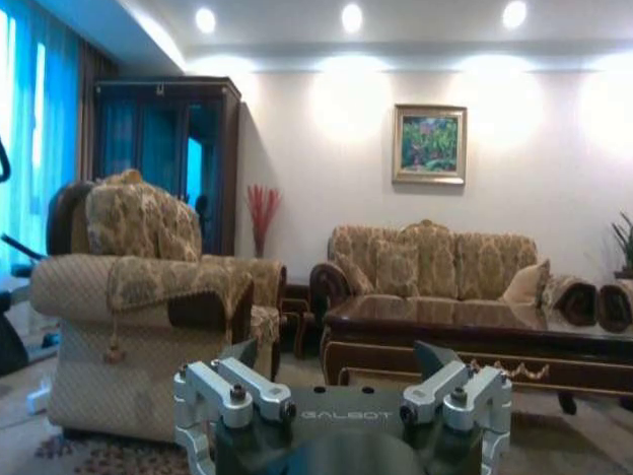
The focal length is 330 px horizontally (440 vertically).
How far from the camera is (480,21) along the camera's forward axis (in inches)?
128.29

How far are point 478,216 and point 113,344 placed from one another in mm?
3428

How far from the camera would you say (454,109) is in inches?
140.72

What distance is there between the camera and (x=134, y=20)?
314.4 cm

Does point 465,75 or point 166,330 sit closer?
point 166,330

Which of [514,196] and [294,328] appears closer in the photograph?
[294,328]

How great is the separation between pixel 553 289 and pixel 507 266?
1.782 ft

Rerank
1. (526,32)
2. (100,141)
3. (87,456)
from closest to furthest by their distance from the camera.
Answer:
(87,456), (526,32), (100,141)

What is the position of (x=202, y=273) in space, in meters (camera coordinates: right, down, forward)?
(-0.486, 0.113, 1.404)

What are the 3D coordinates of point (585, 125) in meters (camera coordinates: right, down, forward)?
(2.848, -0.889, 3.431)

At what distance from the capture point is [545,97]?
3.49 m

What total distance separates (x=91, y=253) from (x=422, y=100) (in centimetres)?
328.6

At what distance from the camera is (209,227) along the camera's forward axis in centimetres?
354.3

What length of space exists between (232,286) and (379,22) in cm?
285.4

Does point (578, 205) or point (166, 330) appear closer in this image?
point (166, 330)

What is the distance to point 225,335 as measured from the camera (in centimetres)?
145.4

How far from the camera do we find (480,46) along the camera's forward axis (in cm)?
357.0

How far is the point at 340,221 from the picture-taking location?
3708 millimetres

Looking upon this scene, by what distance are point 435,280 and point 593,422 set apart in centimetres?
144.7

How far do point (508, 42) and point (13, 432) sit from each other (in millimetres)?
4632

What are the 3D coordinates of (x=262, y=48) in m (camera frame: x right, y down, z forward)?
(-0.642, -1.680, 3.888)

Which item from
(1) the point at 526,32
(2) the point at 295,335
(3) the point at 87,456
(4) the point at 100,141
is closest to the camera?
(3) the point at 87,456

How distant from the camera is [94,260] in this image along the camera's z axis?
1.51 meters
